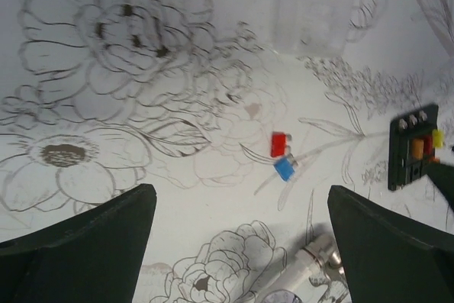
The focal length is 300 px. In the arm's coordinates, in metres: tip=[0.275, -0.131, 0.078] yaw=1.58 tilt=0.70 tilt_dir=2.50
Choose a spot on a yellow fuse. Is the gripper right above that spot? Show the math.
Yellow fuse: pixel (438, 134)
Spot straight below the gripper: (188, 148)
Error right in the picture ≈ 0.251 m
Error up in the picture ≈ -0.015 m (as if seen from straight overhead; perspective puts the point's pixel above the landing spot)
Picture right, in the arm's axes = (cos(yaw), sin(yaw)) = (cos(1.58), sin(1.58)) = (-0.009, 1.000)
Picture up, in the arm's axes = (-sin(yaw), cos(yaw)) = (-1.000, -0.009)
Move = error right · picture right + error up · picture up = 0.251 · (-0.009, 1.000) + (-0.015) · (-1.000, -0.009) = (0.013, 0.251) m
Goal = tip + move = (0.275, -0.131) + (0.013, 0.251) = (0.288, 0.120) m
Distance to move = √(0.013² + 0.251²) = 0.251 m
Lined up (within 0.02 m)? 0.251 ≥ 0.02, so no
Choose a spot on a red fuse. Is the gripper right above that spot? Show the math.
Red fuse: pixel (278, 137)
Spot straight below the gripper: (188, 148)
Error right in the picture ≈ 0.075 m
Error up in the picture ≈ -0.002 m
Picture right, in the arm's axes = (cos(yaw), sin(yaw)) = (cos(1.58), sin(1.58)) = (-0.009, 1.000)
Picture up, in the arm's axes = (-sin(yaw), cos(yaw)) = (-1.000, -0.009)
Move = error right · picture right + error up · picture up = 0.075 · (-0.009, 1.000) + (-0.002) · (-1.000, -0.009) = (0.001, 0.075) m
Goal = tip + move = (0.275, -0.131) + (0.001, 0.075) = (0.276, -0.056) m
Distance to move = √(0.001² + 0.075²) = 0.075 m
Lined up (within 0.02 m)? 0.075 ≥ 0.02, so no
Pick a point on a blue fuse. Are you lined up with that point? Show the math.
Blue fuse: pixel (284, 166)
Spot straight below the gripper: (188, 148)
Error right in the picture ≈ 0.082 m
Error up in the picture ≈ -0.028 m
Picture right, in the arm's axes = (cos(yaw), sin(yaw)) = (cos(1.58), sin(1.58)) = (-0.009, 1.000)
Picture up, in the arm's axes = (-sin(yaw), cos(yaw)) = (-1.000, -0.009)
Move = error right · picture right + error up · picture up = 0.082 · (-0.009, 1.000) + (-0.028) · (-1.000, -0.009) = (0.027, 0.082) m
Goal = tip + move = (0.275, -0.131) + (0.027, 0.082) = (0.302, -0.049) m
Distance to move = √(0.027² + 0.082²) = 0.086 m
Lined up (within 0.02 m)? 0.086 ≥ 0.02, so no
